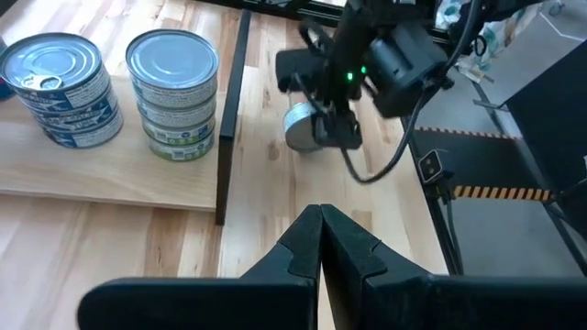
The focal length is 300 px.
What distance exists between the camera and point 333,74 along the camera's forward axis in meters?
0.34

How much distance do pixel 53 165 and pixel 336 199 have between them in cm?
34.9

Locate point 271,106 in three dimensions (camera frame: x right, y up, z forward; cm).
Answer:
(-4.2, 10.5, 51.4)

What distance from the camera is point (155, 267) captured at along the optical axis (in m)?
0.33

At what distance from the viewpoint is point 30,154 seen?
32.7cm

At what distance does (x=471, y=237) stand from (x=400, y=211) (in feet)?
4.44

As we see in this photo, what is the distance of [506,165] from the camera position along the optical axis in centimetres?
182.5

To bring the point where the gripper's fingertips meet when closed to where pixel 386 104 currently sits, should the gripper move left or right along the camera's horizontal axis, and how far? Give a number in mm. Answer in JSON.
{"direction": "right", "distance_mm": 75}

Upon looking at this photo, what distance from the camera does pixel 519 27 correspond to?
2.18 m

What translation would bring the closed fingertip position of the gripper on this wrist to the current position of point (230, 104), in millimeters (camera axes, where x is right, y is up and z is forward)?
(-66, 74, 147)

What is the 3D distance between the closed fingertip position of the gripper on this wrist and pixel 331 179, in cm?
34.9

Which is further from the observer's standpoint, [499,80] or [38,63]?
[499,80]

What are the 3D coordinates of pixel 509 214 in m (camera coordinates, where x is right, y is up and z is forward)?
(1.222, -0.266, 1.678)

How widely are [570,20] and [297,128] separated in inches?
181.27

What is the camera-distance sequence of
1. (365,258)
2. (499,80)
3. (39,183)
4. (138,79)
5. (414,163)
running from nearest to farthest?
1. (365,258)
2. (138,79)
3. (39,183)
4. (414,163)
5. (499,80)

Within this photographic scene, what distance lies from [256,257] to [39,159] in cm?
26.6

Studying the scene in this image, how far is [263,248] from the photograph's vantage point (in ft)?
1.21

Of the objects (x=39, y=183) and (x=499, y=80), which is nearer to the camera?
(x=39, y=183)

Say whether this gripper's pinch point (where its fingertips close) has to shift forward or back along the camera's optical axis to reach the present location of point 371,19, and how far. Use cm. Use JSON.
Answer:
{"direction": "forward", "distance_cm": 15.7}

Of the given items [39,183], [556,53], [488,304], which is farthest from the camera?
[556,53]

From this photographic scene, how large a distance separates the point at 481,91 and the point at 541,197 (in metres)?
0.95

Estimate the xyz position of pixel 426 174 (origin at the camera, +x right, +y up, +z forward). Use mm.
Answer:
(212, -12, 481)

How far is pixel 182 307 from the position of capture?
3.5 centimetres

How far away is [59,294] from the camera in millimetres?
296

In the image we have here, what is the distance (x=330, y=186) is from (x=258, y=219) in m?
0.12

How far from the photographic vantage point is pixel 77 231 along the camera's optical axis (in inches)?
13.12

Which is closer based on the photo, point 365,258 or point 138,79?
point 365,258
